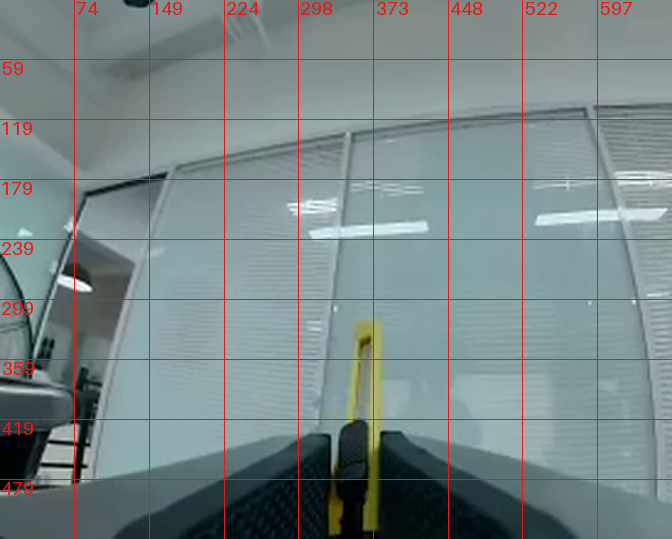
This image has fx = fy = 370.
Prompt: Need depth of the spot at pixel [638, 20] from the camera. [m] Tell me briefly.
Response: The depth is 1.37 meters.

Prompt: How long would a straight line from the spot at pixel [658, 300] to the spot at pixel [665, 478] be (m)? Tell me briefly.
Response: Estimated: 0.56 meters.

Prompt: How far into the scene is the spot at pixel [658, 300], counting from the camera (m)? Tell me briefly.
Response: That's 0.97 meters.

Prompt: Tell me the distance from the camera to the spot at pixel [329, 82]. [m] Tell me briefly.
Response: Roughly 1.86 meters from the viewpoint.

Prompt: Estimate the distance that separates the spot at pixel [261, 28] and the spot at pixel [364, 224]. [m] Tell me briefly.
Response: approx 1.38 meters

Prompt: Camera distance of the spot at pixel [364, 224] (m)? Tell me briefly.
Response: It's about 1.46 meters away.

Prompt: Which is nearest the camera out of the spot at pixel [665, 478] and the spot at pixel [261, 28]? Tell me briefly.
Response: That's the spot at pixel [665, 478].

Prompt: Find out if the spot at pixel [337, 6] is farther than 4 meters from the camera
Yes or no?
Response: No.

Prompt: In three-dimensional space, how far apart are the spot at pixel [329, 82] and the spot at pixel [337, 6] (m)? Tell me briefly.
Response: It comes to 0.80 meters.

